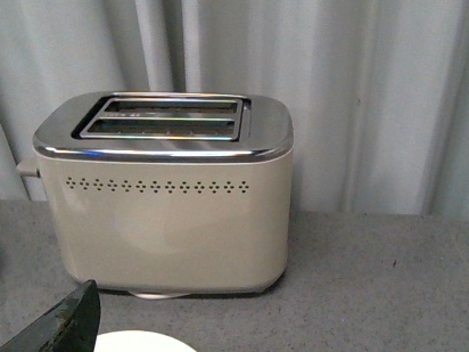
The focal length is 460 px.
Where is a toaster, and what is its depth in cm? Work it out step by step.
Pixel: (166, 185)
Opposite edges: (45, 192), (289, 197)
Apparent span = √((289 − 45)² + (197 − 192)²) = 244 px
True span ≈ 23.4 cm
Distance from the camera = focal length × true span / apparent span = 460 × 23.4 / 244 = 44.1 cm
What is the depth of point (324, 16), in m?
0.523
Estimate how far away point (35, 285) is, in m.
0.518
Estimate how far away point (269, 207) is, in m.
0.433
